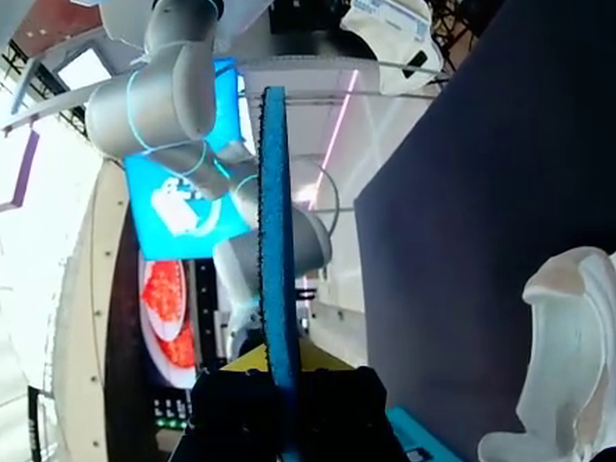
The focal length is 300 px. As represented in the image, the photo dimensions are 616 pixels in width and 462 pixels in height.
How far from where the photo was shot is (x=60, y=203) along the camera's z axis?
12.384 ft

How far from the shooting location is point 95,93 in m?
0.29

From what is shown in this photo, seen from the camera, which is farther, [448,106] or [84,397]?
[84,397]

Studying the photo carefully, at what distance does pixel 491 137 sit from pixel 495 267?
0.18m

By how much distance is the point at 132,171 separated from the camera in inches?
52.24

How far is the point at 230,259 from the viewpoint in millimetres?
409

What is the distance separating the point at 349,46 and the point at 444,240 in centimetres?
168.0

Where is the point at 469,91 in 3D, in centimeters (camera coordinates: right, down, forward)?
(24.3, -20.5, 35.5)

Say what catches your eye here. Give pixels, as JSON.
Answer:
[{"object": "insole", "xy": [274, 234]}]

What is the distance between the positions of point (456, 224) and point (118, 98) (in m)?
0.53

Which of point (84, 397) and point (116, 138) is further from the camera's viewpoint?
point (84, 397)

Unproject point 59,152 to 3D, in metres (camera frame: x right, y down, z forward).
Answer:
(-4.106, -1.303, 3.452)

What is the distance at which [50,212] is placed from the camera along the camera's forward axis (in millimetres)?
3547

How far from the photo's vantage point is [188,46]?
0.32 metres

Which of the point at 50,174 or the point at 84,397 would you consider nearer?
the point at 50,174

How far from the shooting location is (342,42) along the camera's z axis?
162.3 cm

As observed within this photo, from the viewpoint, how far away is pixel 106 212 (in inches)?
196.64

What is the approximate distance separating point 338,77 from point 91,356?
249.78 inches
